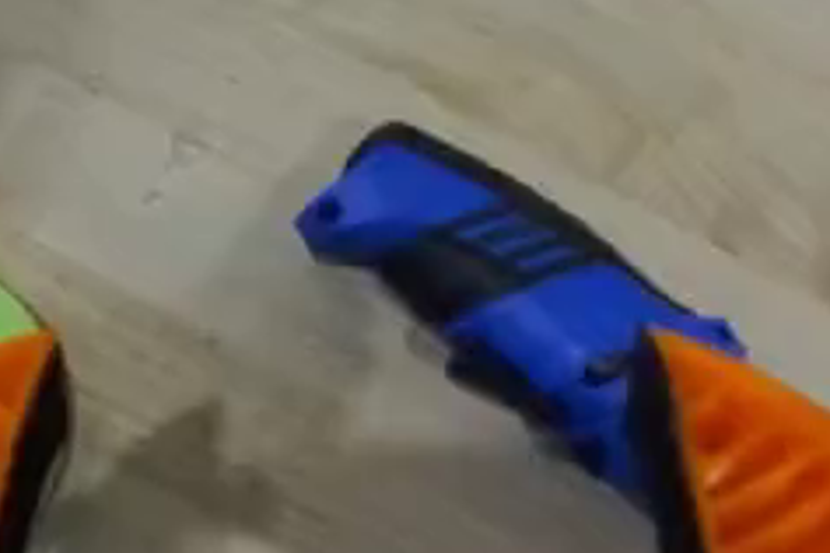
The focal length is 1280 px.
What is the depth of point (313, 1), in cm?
32.9
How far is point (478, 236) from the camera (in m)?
0.292
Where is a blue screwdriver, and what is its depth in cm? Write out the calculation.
Location: (499, 299)
Opposite edges: (462, 378), (574, 217)
Size in the image = √((574 − 462)² + (378 − 217)²) = 196 px
Actual size ≈ 4.6 cm
Depth = focal length × actual size / size in the image = 1280 × 4.6 / 196 = 30.0 cm
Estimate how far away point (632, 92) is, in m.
0.332
